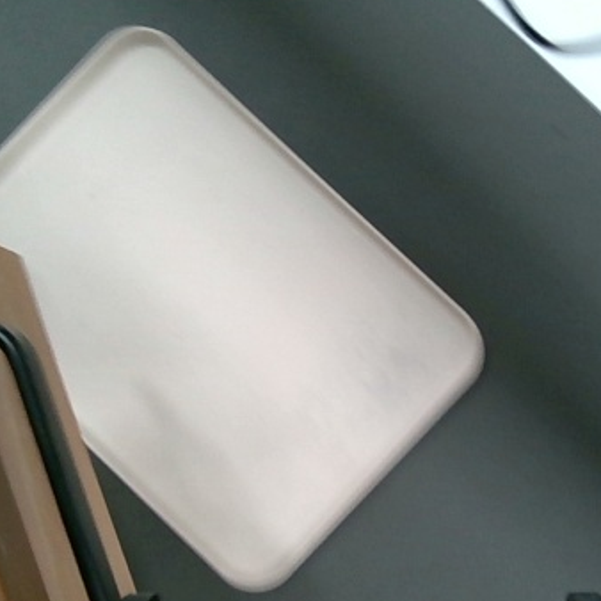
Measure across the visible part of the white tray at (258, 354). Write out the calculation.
Physical span: about 39.1 cm
Edge pixels: (14, 132), (378, 478)
Span in the image = sqrt((378 - 14)^2 + (478 - 132)^2) = 502 px
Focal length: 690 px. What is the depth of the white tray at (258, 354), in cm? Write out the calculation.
Distance from the camera = focal length * physical span / span in the image = 690 * 39.1 / 502 = 53.7 cm
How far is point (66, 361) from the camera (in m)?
0.527
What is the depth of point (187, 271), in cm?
52.8
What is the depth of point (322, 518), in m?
0.523
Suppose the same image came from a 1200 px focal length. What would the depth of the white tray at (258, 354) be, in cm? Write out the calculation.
Distance from the camera = focal length * physical span / span in the image = 1200 * 39.1 / 502 = 93.5 cm
